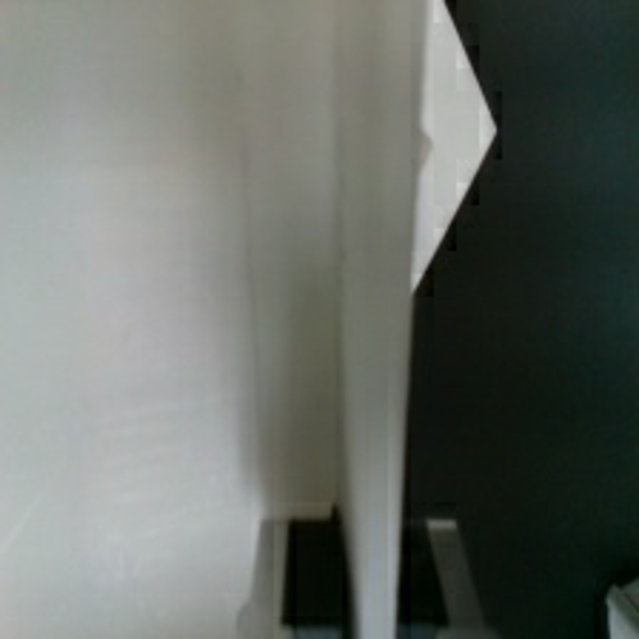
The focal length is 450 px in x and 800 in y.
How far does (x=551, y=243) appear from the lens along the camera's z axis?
0.234 m

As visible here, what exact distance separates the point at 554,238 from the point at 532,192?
2.4 cm

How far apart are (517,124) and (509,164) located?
0.011m

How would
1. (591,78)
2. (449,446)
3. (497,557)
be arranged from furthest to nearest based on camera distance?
(497,557) → (449,446) → (591,78)

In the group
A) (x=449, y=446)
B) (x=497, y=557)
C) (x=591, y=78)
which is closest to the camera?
(x=591, y=78)

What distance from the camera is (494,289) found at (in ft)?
0.755

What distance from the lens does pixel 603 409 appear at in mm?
278

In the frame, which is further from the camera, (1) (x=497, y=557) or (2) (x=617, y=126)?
(1) (x=497, y=557)

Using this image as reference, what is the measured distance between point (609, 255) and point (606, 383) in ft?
0.169

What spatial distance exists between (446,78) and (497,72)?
2.8 cm

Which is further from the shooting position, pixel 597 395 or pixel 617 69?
pixel 597 395

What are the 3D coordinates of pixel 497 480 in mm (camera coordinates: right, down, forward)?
(103, 55, 267)

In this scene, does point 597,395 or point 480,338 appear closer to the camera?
point 480,338

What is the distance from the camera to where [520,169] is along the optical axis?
8.50 inches

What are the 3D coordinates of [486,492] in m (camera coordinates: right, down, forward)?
(0.096, 0.059, 0.266)

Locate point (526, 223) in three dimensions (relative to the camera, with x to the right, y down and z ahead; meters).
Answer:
(0.101, -0.025, 0.226)

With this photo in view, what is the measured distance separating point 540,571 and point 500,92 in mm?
193

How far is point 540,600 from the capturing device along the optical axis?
306mm

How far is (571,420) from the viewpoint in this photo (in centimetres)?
27.3

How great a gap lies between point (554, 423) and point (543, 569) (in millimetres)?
66

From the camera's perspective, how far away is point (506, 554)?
0.938 feet

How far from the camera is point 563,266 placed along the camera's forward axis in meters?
0.240

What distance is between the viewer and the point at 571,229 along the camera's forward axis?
0.235 meters
